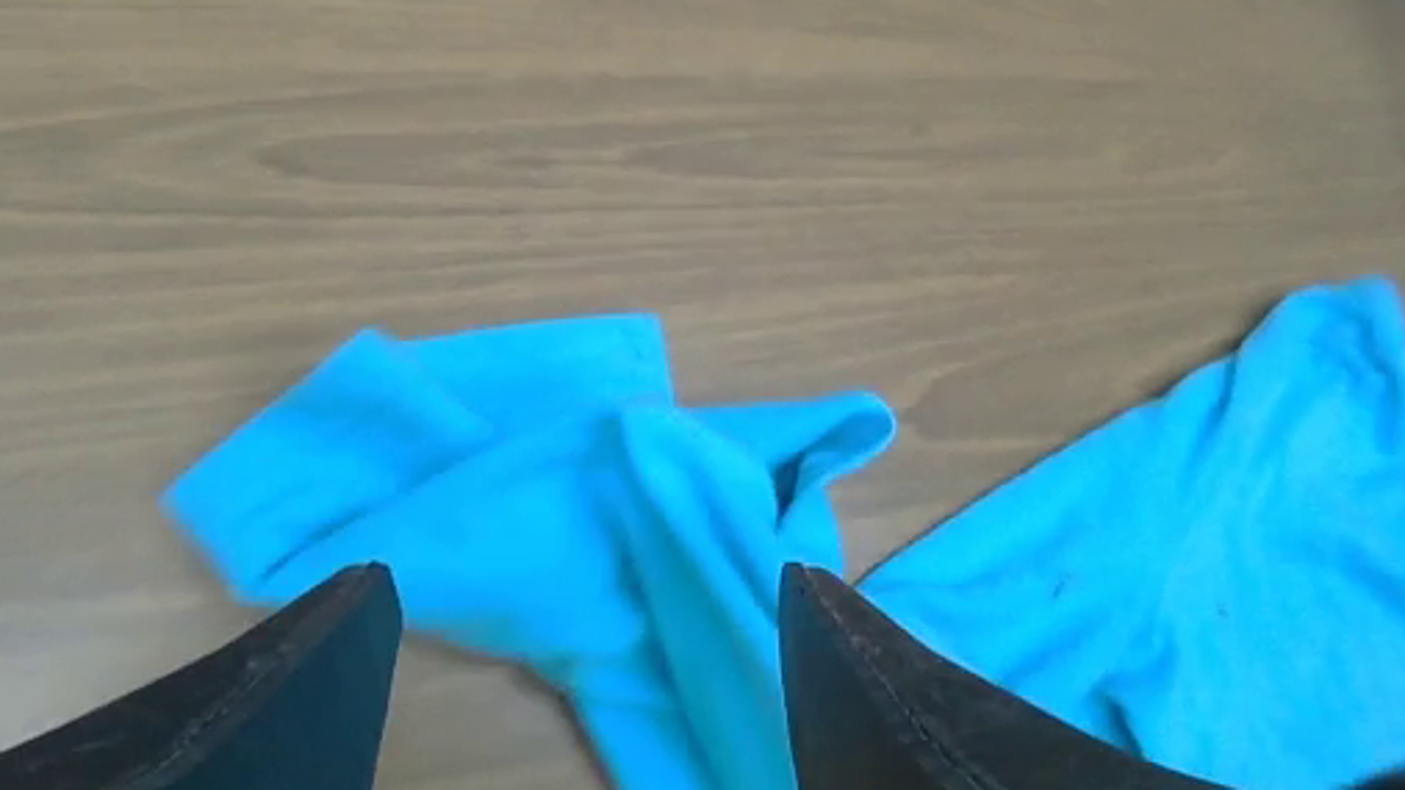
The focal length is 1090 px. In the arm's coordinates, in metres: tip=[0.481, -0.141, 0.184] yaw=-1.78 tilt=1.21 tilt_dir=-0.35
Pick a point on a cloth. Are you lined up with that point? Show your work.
Cloth: at (580, 528)
Where the gripper would land if lowered straight down: (398, 688)
Gap right in the image ≈ 0.039 m
Gap up in the image ≈ 0.039 m
Image right, in the arm's axes = (cos(yaw), sin(yaw)) = (cos(-1.78), sin(-1.78)) = (-0.208, -0.978)
Image up, in the arm's axes = (-sin(yaw), cos(yaw)) = (0.978, -0.208)
Move = gap right × image right + gap up × image up = 0.039 × (-0.208, -0.978) + 0.039 × (0.978, -0.208) = (0.030, -0.046) m
Goal = tip + move = (0.481, -0.141) + (0.030, -0.046) = (0.511, -0.187) m
Distance to move = √(0.030² + (-0.046)²) = 0.055 m
Lined up (within 0.02 m)? 0.055 ≥ 0.02, so no
